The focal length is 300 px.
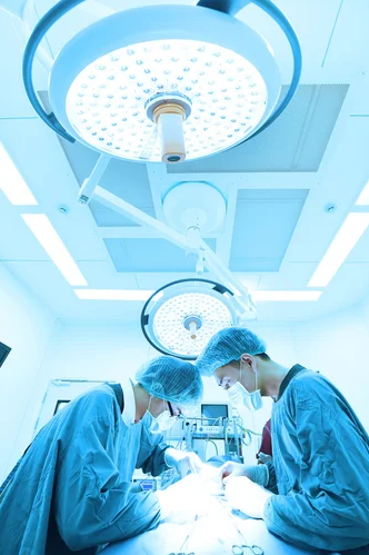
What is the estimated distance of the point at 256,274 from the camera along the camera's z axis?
2252 mm

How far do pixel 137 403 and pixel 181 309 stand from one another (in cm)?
64

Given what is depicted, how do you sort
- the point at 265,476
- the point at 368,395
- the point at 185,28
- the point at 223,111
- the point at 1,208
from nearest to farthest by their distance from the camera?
the point at 185,28, the point at 223,111, the point at 265,476, the point at 1,208, the point at 368,395

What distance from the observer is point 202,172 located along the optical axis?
1.48m

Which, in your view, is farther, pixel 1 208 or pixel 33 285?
pixel 33 285

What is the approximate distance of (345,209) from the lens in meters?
1.71

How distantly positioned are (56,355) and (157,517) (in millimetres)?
2371

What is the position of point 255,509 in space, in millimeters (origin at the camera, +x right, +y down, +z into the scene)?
(239, 782, 1004)

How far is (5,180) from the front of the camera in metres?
1.70

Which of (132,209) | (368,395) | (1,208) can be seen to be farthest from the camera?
(368,395)

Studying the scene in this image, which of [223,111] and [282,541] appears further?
[282,541]

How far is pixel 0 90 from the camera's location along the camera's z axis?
1269 millimetres

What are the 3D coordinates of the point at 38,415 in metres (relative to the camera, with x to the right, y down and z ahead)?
(-1.31, 1.24, 2.73)

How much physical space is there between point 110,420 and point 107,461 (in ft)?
0.44

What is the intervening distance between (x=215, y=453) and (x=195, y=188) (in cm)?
200

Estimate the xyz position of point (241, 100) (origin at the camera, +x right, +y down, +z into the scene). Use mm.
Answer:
(117, -360, 598)

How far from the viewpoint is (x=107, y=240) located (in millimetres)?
2011

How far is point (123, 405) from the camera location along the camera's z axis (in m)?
1.25

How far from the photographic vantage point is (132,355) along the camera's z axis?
296cm

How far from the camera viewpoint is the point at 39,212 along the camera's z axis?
1855mm

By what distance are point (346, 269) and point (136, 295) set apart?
5.64 ft

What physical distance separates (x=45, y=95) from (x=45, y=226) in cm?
89
